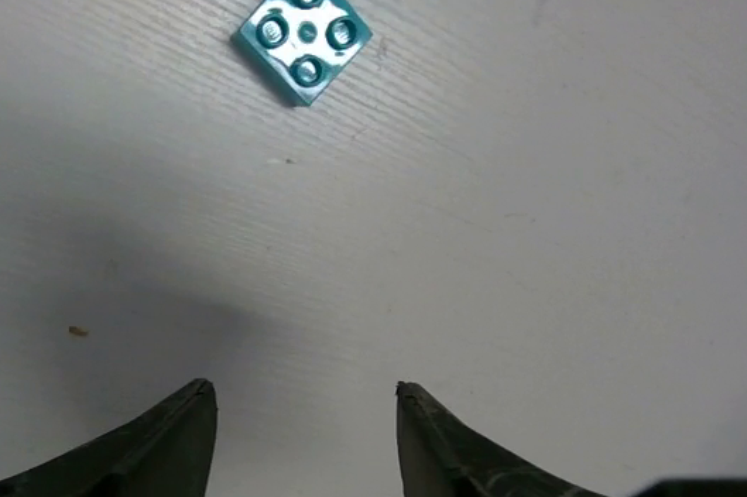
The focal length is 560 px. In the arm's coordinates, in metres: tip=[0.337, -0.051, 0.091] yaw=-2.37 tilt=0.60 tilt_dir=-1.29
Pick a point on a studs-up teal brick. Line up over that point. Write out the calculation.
Studs-up teal brick: at (304, 33)
Going straight down, the gripper lands at: (251, 305)
Gap right in the image ≈ 0.016 m
Gap up in the image ≈ 0.094 m
Image right, in the arm's axes = (cos(yaw), sin(yaw)) = (cos(-2.37), sin(-2.37)) = (-0.717, -0.697)
Image up, in the arm's axes = (-sin(yaw), cos(yaw)) = (0.697, -0.717)
Move = gap right × image right + gap up × image up = 0.016 × (-0.717, -0.697) + 0.094 × (0.697, -0.717) = (0.054, -0.079) m
New position = tip + move = (0.337, -0.051) + (0.054, -0.079) = (0.391, -0.130) m
Length of the move = √(0.054² + (-0.079)²) = 0.096 m
Lined up to begin with (within 0.02 m)? 0.096 ≥ 0.02, so no
